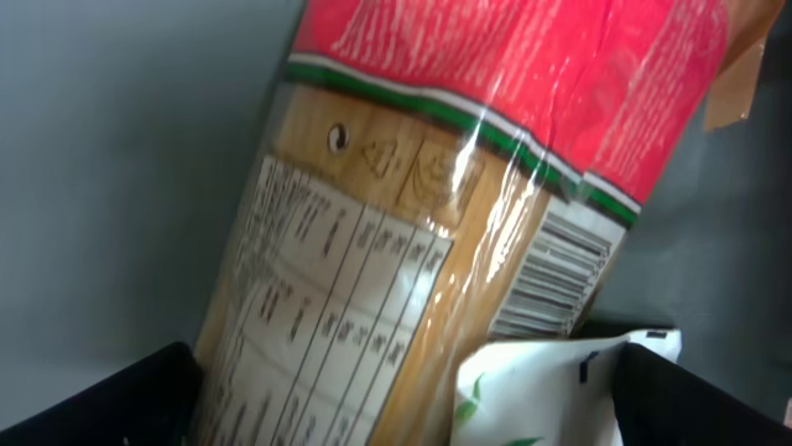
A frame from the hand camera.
<question>left/right distance from the fingertips to the long tan package at pixel (x=477, y=122)
(in meters) Digits only. Positive means right.</question>
<answer>0.012</answer>
<question>Please tell me how far I should go up or down in the gripper's frame to center on the long tan package at pixel (x=477, y=122). (in meters) Digits only. Count up as positive.</question>
<answer>0.060</answer>
